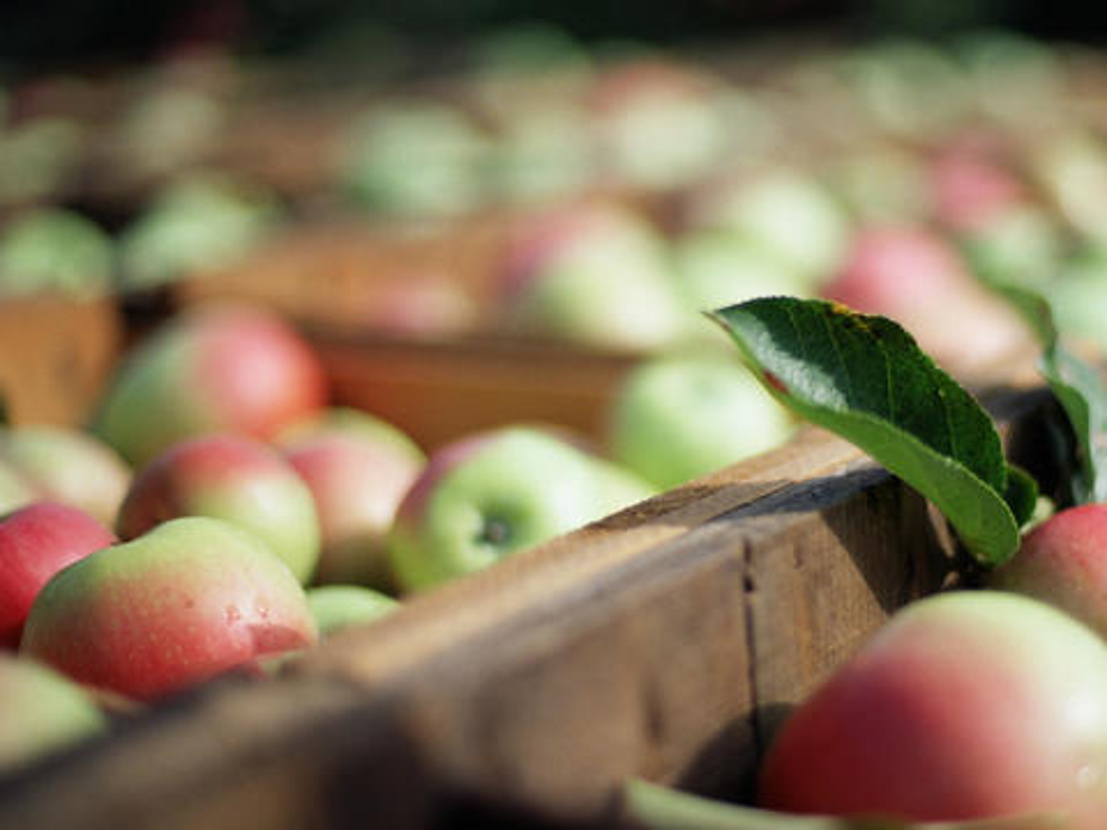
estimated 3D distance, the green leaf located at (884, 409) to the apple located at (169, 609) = 178 mm.
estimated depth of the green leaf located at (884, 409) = 517 mm.
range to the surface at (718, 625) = 461 mm.
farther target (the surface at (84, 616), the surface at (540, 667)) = The surface at (84, 616).
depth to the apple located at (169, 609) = 493 mm.
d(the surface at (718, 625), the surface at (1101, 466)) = 159 mm.
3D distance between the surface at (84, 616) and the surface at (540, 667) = 137 mm.
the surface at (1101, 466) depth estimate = 577 mm.
